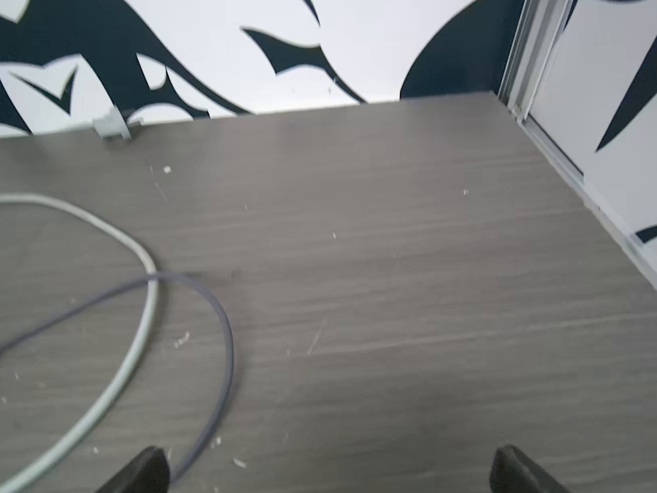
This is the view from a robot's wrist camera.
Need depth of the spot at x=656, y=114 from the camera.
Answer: 313 mm
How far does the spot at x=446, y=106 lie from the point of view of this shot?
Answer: 420 mm
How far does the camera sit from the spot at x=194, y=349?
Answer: 220 mm
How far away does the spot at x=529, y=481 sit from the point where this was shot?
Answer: 76 mm
